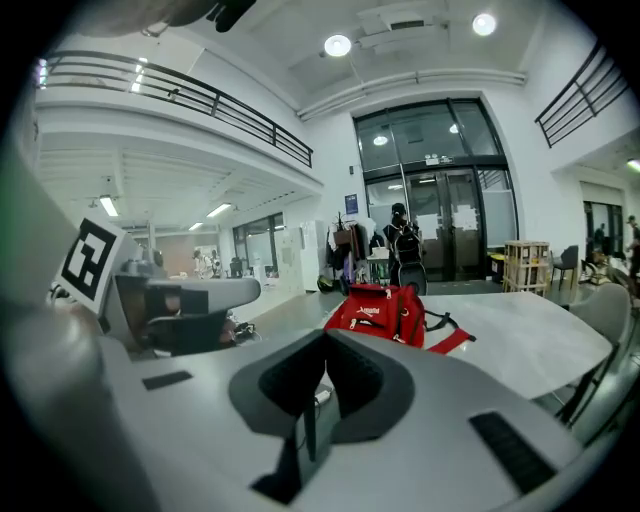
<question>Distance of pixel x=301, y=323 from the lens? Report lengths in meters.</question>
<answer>Close to 2.059 m.</answer>
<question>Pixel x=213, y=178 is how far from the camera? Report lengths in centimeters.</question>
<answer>It's 233.9 cm away.</answer>
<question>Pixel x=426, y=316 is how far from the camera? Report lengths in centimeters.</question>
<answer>The depth is 55.5 cm.</answer>
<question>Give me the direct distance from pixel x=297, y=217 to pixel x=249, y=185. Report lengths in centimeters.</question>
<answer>Around 146.8 cm, point to point.</answer>
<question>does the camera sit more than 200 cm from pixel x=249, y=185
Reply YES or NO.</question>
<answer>YES.</answer>
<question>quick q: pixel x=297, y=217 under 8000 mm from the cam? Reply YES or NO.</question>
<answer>YES.</answer>
